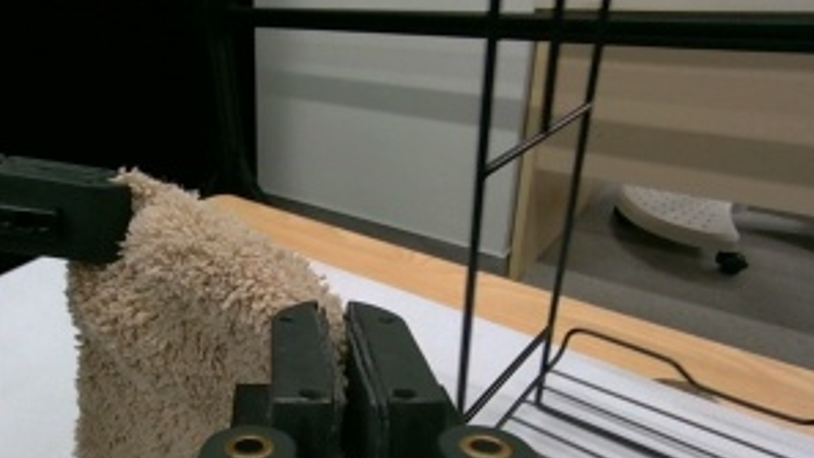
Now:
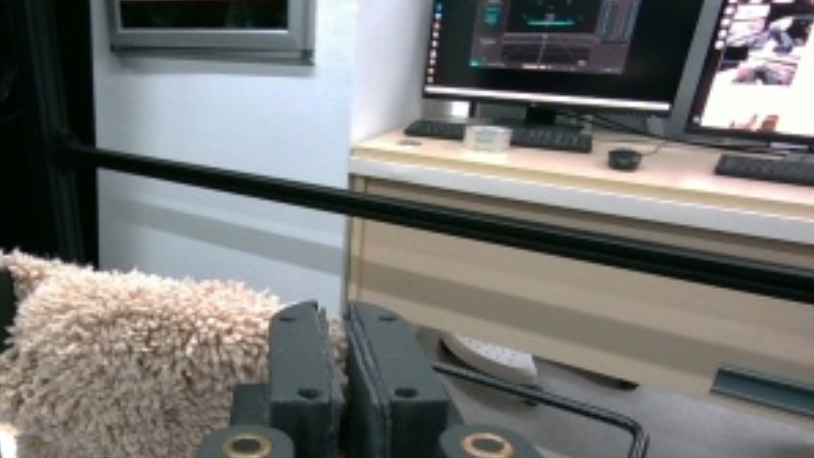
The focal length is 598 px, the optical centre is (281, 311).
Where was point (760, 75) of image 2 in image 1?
out of view
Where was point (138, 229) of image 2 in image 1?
[292, 102]
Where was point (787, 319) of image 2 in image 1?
out of view
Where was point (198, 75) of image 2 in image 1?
out of view
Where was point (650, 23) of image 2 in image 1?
out of view
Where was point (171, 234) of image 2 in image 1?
[326, 104]
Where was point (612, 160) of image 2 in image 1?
out of view
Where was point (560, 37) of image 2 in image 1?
out of view
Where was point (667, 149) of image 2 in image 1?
out of view
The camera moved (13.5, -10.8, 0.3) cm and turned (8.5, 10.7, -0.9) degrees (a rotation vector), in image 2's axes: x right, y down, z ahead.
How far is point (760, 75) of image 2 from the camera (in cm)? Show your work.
In image 1: out of view, so can't triangulate
Depth by eye ≈ 121.3 cm
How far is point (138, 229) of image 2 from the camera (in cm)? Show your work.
In image 1: (292, 102)
Lens distortion: small
Without the rotation = (292, 102) rotated by (-8.5, -10.7, 0.9) degrees = (183, 195)
Shift in x = 183 - 138 = 45 px
Pixels from centre = 183 - 281 = -98 px
Depth = (focal length * move right - pixels from centre * move ahead) / shift = (598 * 13.5 - (-98) * 0.3) / 45 = (8073 - (-29.4)) / 45 = 8102.4 / 45 = 180.1 cm
